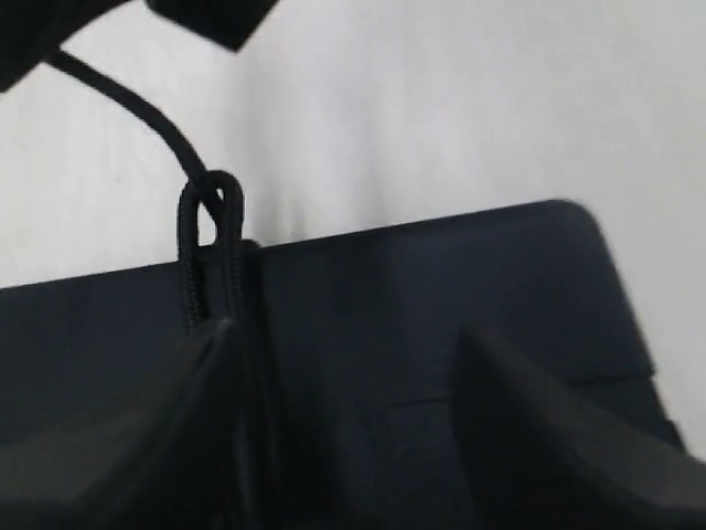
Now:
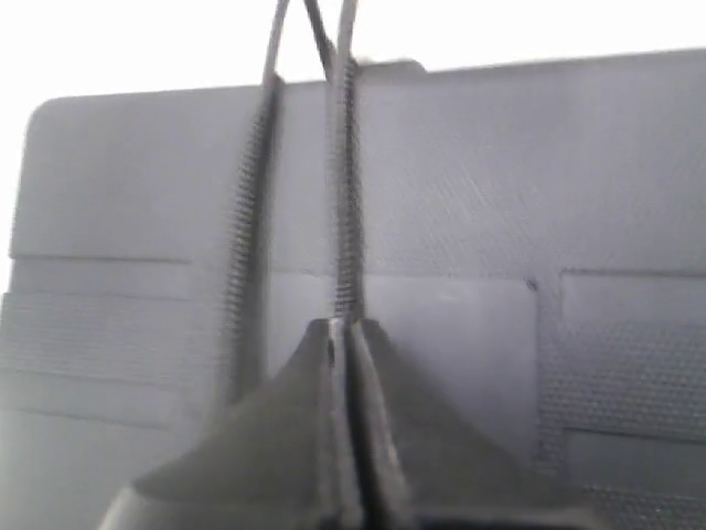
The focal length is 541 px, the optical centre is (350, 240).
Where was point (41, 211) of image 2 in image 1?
out of view
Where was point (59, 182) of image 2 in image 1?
out of view
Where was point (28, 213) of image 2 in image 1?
out of view
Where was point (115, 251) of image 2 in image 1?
out of view
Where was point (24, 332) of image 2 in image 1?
out of view
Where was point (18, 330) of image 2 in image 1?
out of view
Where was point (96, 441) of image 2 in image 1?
out of view
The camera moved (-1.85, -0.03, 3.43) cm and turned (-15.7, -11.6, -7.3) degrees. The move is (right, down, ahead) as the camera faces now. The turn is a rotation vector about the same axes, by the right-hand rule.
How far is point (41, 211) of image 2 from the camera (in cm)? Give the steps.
In image 1: out of view, so can't triangulate
Estimated depth ≈ 19.2 cm
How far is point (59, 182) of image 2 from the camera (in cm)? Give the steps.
In image 1: out of view, so can't triangulate
Estimated depth ≈ 19.1 cm
